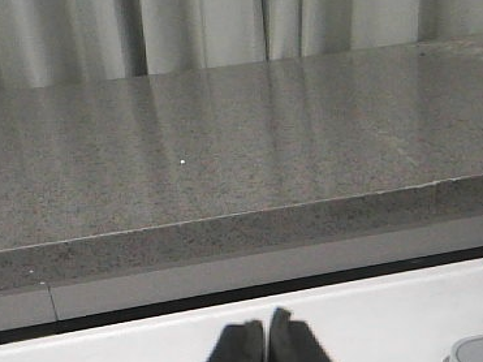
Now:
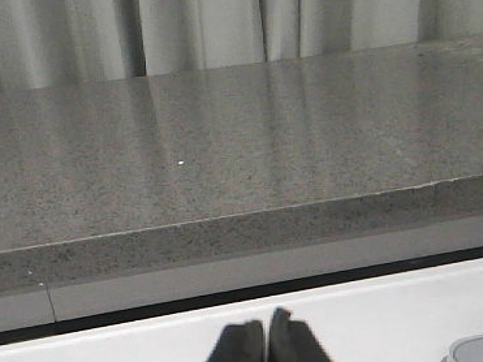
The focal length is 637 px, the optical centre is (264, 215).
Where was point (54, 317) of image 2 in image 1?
[55, 316]
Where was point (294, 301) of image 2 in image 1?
[296, 300]
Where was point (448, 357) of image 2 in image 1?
[450, 357]
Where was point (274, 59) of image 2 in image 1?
[275, 58]
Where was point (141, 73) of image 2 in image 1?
[142, 72]
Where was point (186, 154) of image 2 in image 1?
[187, 153]
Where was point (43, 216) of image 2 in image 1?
[45, 215]
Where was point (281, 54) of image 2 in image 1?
[283, 53]
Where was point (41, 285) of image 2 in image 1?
[42, 284]
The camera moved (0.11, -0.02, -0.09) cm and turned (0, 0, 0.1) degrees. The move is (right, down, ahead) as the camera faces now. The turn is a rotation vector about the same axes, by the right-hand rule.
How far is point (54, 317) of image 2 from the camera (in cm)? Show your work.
Same point in image 1: (55, 316)
Lens distortion: small
With the camera's turn undone = (55, 316) rotated by (0, 0, -0.1) degrees = (55, 316)
Parallax in x = 55 − 54 = 1 px, too small to triangulate
Estimated depth ≈ 60.5 cm
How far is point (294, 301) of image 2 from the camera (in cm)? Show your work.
Same point in image 1: (296, 300)
Lens distortion: small
With the camera's turn undone = (296, 300) rotated by (0, 0, -0.1) degrees = (296, 300)
Parallax in x = 296 − 294 = 2 px, too small to triangulate
Estimated depth ≈ 62.5 cm
